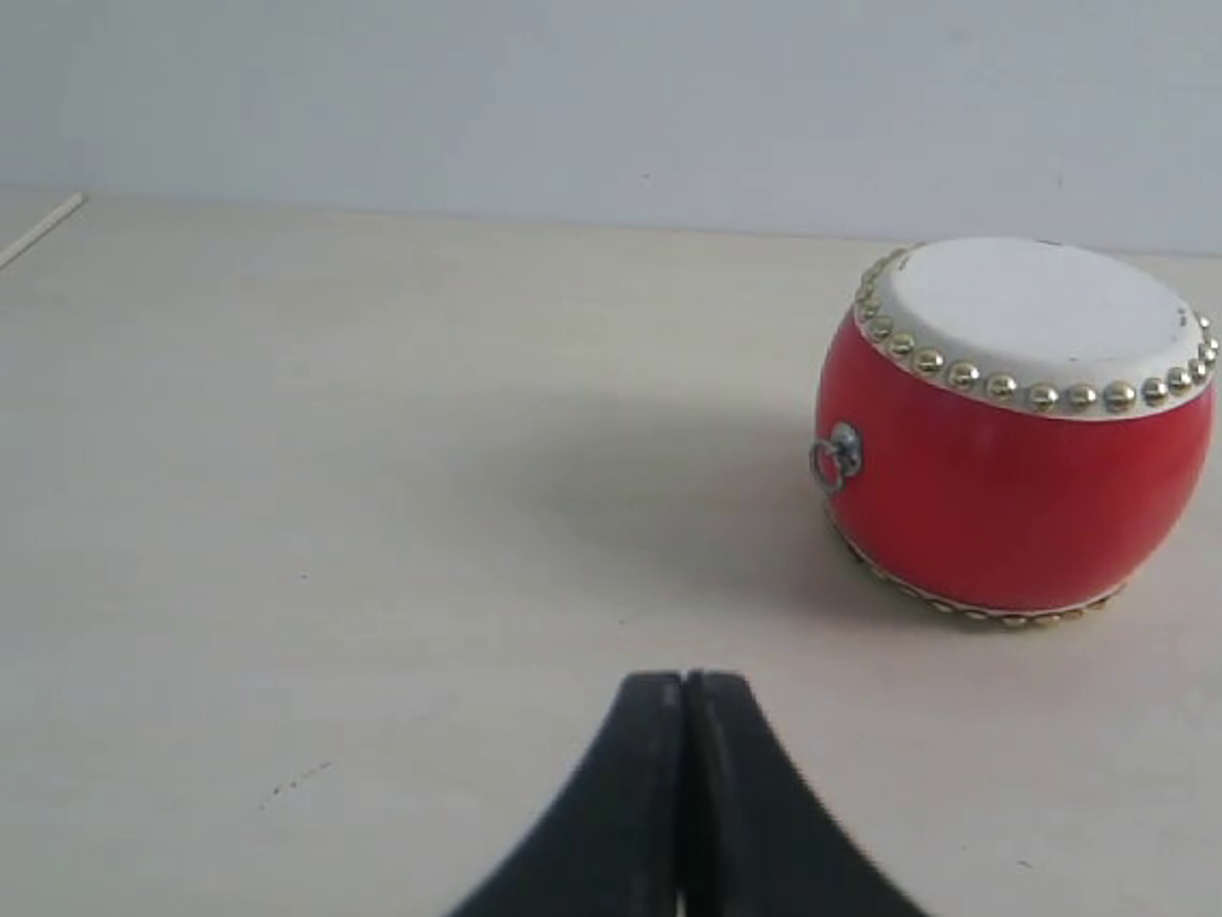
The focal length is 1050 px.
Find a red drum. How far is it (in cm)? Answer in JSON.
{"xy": [1014, 398], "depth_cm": 33.2}
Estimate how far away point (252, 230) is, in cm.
65.8
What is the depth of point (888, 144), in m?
0.66
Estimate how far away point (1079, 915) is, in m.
0.30
